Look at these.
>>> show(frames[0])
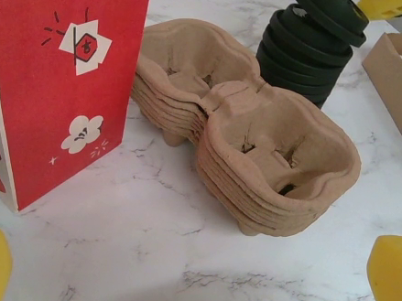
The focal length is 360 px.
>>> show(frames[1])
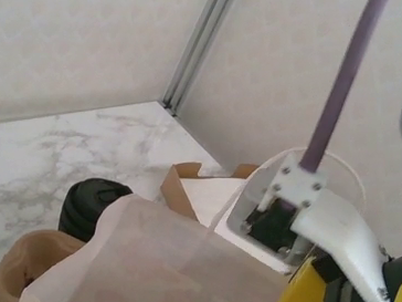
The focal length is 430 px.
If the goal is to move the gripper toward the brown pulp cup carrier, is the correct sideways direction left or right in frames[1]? Left.
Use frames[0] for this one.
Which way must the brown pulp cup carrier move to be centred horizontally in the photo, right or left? Left.
